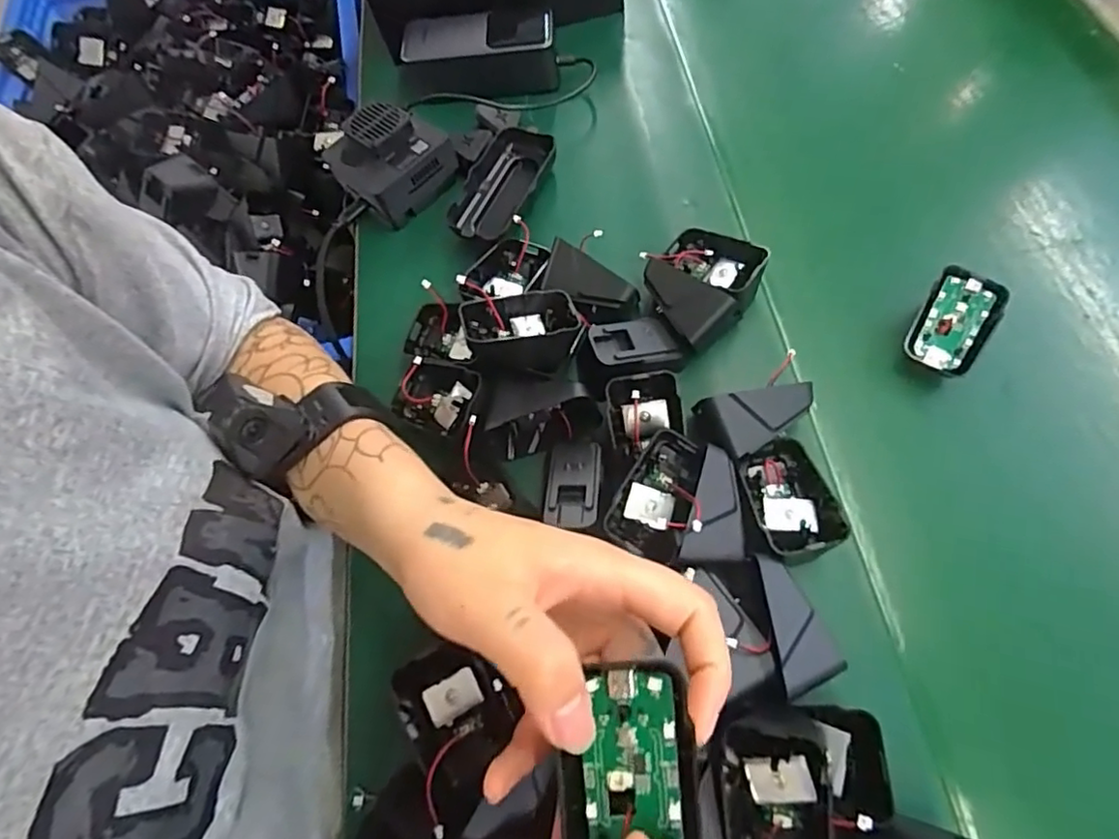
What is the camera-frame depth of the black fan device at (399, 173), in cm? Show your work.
Opposite edges: (345, 120), (439, 196)
Actual span across the view ≈ 9.7 cm
Span in the image = √((439 − 345)² + (196 − 120)²) = 121 px
Focal length ≈ 610 px
Distance = focal length × actual span ÷ span in the image = 610 × 9.7 ÷ 121 = 48.9 cm
